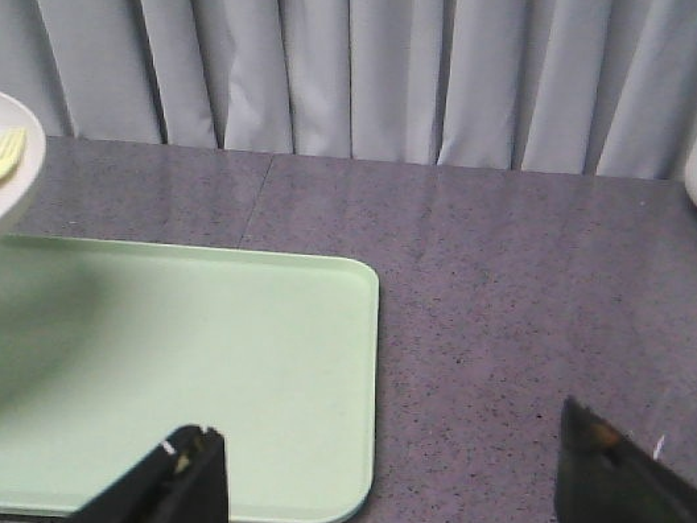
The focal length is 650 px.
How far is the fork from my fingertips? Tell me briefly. My estimate: 0.385 m.
